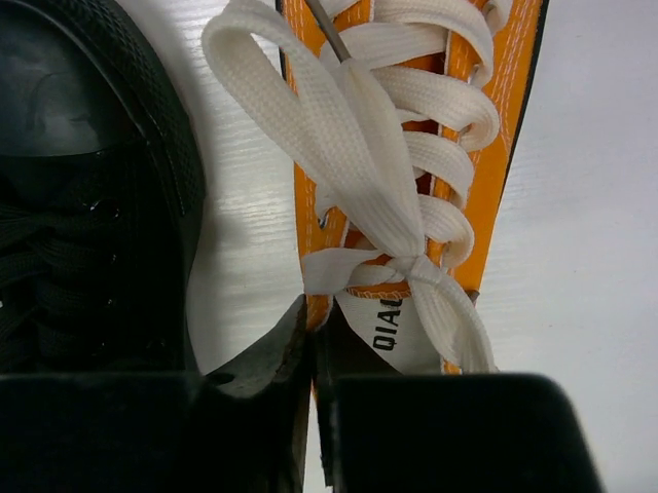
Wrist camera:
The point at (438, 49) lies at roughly 11 centimetres from the camera.
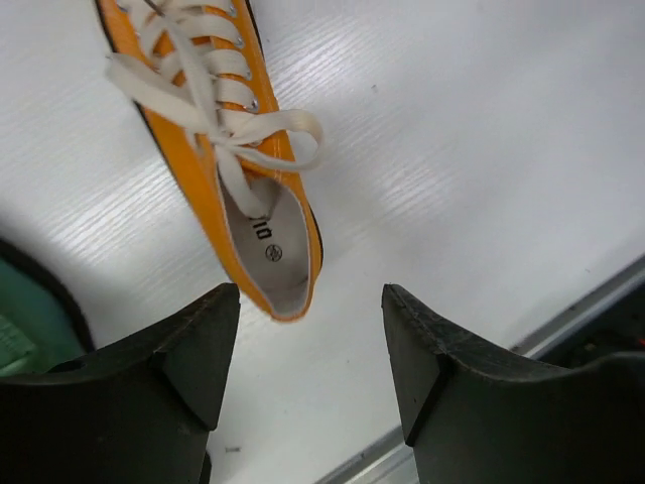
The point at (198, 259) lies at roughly 27 centimetres from the camera.
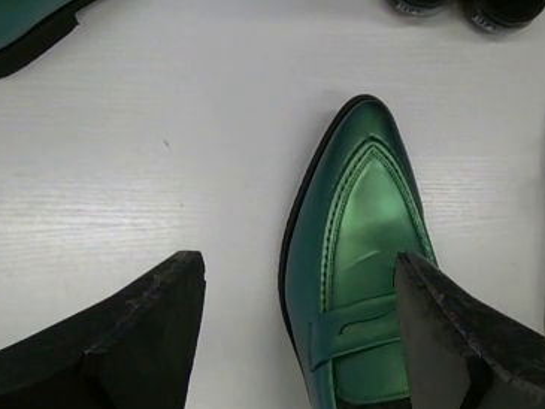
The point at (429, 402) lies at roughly 11 centimetres from the camera.
